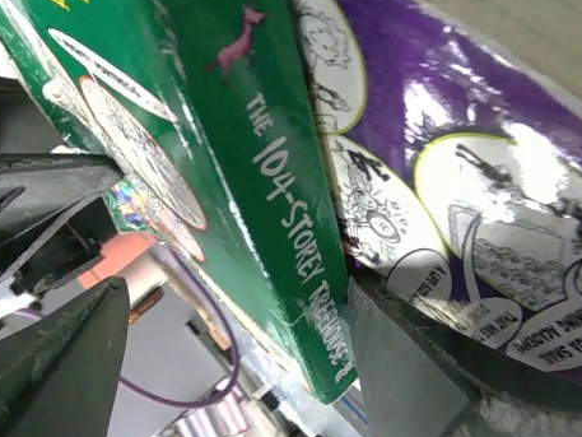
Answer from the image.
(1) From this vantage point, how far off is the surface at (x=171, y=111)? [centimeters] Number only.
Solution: 9.0
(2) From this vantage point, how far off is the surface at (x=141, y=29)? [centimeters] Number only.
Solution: 7.6
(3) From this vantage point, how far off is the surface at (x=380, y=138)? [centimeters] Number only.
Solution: 9.3
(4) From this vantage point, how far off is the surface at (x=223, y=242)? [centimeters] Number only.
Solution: 12.6
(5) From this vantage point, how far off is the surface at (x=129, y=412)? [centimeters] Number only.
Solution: 236.3
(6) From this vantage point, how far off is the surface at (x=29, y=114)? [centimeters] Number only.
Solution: 21.9
